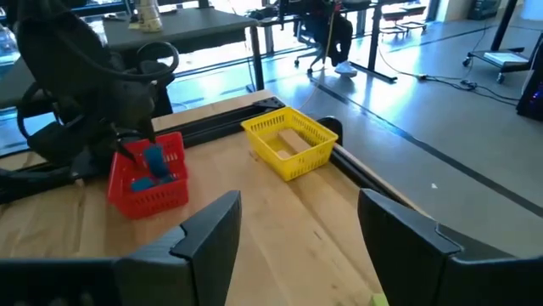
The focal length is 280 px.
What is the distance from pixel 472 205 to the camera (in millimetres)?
1494

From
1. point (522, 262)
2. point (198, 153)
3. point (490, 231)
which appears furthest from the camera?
point (490, 231)

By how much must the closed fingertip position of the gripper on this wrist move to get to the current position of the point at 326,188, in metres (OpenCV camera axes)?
(0.069, 0.036, 0.331)

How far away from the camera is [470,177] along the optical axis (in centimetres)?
167.7

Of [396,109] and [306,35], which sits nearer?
[396,109]

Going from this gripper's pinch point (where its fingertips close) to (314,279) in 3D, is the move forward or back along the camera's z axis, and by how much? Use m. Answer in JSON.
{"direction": "forward", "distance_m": 0.209}

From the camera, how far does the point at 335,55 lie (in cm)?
321.1

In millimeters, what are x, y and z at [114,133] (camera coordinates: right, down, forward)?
(-288, -38, 489)

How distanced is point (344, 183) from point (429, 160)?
1.664 m

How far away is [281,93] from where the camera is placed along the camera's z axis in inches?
116.75

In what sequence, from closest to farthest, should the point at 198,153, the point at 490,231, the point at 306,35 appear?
the point at 198,153 < the point at 490,231 < the point at 306,35

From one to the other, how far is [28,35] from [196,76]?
11.387ft

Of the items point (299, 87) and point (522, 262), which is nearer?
point (522, 262)

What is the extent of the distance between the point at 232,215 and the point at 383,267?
50mm

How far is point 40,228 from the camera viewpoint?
0.413 meters

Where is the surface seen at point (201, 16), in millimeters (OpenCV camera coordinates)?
(-296, -543, 1080)

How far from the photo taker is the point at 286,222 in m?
0.389

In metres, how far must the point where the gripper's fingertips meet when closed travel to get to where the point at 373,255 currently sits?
0.032

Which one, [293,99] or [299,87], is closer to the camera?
[293,99]

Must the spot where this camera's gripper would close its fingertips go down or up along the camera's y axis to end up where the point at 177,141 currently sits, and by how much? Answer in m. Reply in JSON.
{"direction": "up", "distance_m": 0.042}

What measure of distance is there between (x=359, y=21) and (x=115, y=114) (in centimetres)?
434.0

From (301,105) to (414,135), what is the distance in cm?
105.1

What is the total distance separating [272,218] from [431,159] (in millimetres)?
1787

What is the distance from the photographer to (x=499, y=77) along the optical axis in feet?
9.085

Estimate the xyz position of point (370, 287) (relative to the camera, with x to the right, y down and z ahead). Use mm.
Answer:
(105, 149, 306)

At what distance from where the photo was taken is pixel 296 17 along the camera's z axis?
2.316 m

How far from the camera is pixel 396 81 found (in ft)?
9.813
